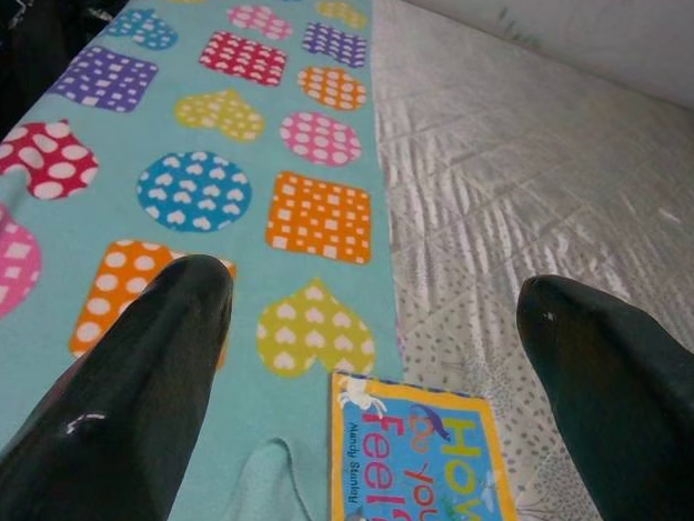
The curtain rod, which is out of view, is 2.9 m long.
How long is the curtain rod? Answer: The curtain rod is 2.9 m long.
What's the distance between point (139, 56) and the book at pixel (418, 460)? Answer: 67.2 centimetres.
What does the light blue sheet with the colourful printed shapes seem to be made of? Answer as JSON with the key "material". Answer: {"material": "fabric"}
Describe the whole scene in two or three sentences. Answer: Two dark, glossy gripper fingers reach in from the lower corners over a light blue cloth printed with colourful hearts, circles and squares. A bright children's book lies near the bottom, partly on the cloth and partly on a pale, quilted-looking surface. A whitish wall with some marks on it is at the top right.
